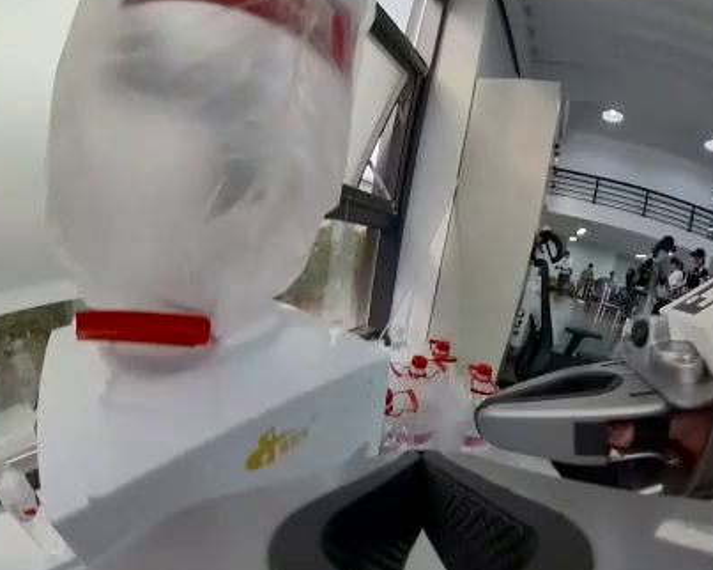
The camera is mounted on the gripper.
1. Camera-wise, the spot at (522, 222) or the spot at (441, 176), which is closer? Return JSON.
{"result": "spot at (522, 222)"}
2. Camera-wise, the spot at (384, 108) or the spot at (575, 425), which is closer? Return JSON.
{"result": "spot at (575, 425)"}
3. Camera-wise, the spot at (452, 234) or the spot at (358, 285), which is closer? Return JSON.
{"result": "spot at (452, 234)"}
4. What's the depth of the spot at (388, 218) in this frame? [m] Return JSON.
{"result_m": 1.34}
